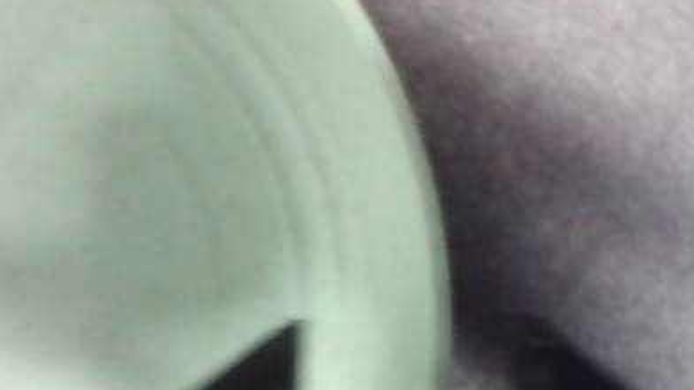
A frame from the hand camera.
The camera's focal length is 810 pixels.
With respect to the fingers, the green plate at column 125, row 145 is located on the left.
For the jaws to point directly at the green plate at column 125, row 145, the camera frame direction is up.
